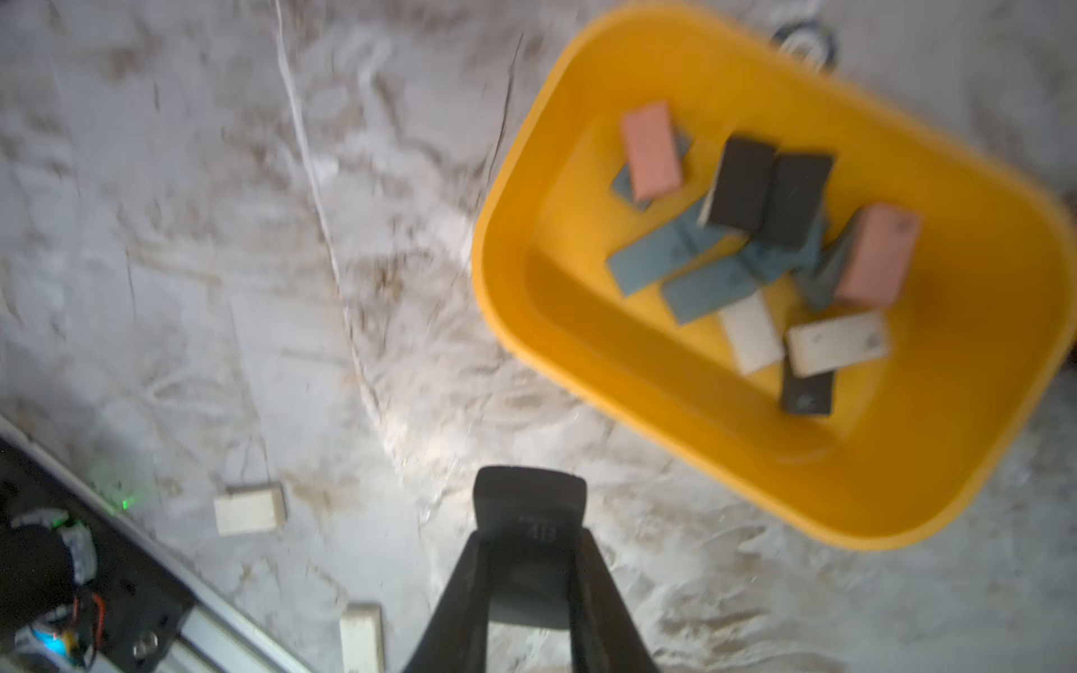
Query: With a gradient filter shading the lower part of the frame, which of the black eraser seen at (802, 169) or the small white rectangular rubber eraser seen at (839, 342) receives heavier shading?
Result: The small white rectangular rubber eraser.
Query: Moving sideways at a steady speed, the small white rectangular rubber eraser seen at (839, 342) would exit the picture slowest by heading which way, right or left?
Result: Left.
Query: For a loop over y counting down from height-1 in top-left-origin pixel coordinates, which is reached first, the small white rectangular rubber eraser seen at (839, 342) or the black eraser seen at (802, 169)?
Result: The small white rectangular rubber eraser.
